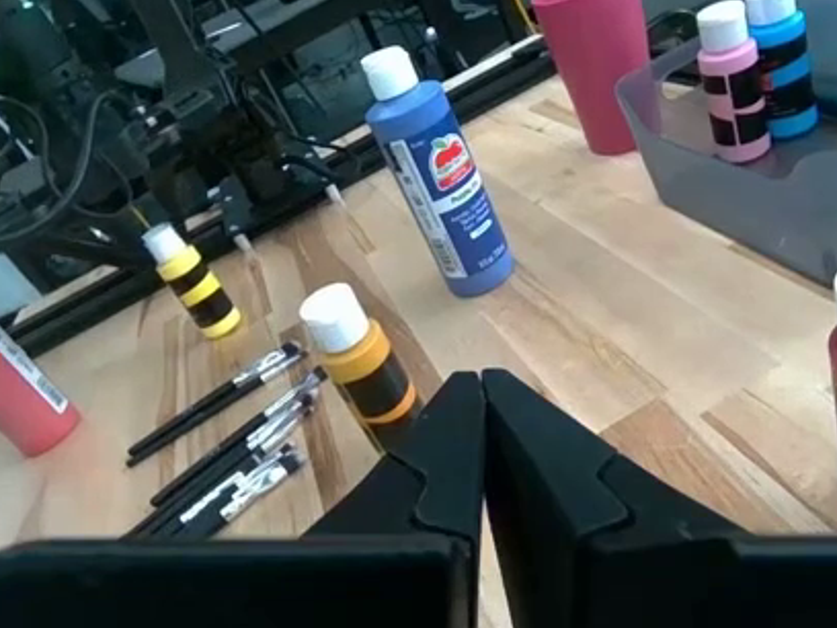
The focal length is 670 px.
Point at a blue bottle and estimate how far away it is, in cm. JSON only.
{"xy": [409, 115], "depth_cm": 38.4}
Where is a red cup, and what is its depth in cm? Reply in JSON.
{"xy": [587, 5], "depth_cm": 46.1}
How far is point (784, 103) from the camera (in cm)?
43.7
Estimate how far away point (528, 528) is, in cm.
7.5
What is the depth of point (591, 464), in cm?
7.1
